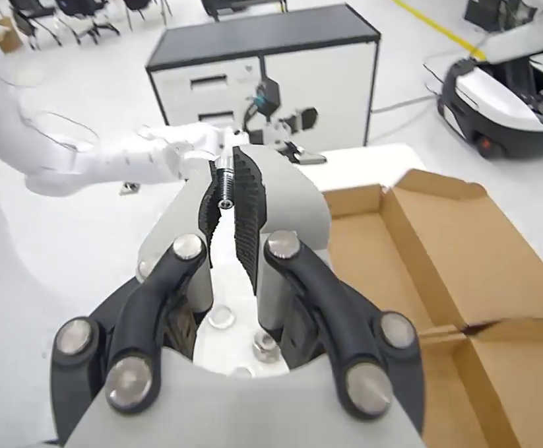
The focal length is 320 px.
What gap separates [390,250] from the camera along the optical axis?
677 millimetres

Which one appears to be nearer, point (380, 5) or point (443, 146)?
point (443, 146)

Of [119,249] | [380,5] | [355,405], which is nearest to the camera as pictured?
[355,405]

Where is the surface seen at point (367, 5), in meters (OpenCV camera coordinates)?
(1.132, -2.555, 3.398)

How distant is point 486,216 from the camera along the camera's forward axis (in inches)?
28.96

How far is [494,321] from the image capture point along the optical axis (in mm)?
491

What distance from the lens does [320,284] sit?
82 millimetres

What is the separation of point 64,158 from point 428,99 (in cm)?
225.8

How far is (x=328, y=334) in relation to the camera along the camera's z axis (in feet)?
0.244

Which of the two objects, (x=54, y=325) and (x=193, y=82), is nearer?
(x=54, y=325)

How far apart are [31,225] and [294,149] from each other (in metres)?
1.749

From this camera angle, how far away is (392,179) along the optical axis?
821mm

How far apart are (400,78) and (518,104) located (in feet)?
3.181

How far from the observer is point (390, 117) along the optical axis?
2.034 metres

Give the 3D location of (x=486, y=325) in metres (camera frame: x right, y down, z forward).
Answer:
(0.312, 0.149, 0.497)

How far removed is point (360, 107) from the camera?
107.9cm

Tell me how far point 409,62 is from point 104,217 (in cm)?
253.3

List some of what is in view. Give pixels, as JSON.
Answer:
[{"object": "threaded screw", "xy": [225, 181]}]
